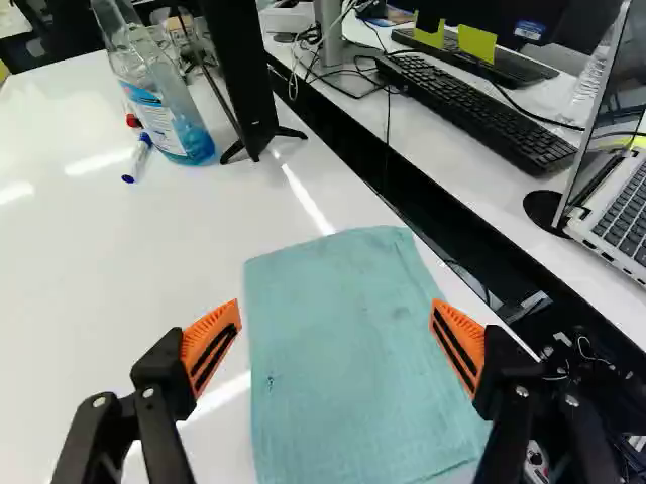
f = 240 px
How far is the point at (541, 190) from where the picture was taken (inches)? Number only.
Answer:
13.8
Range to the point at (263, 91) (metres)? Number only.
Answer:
0.301
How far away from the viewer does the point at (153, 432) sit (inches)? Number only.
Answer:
3.5
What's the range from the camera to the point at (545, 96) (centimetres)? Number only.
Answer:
51.7
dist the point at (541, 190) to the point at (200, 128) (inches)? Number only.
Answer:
20.4
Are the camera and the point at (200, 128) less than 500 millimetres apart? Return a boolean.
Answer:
True
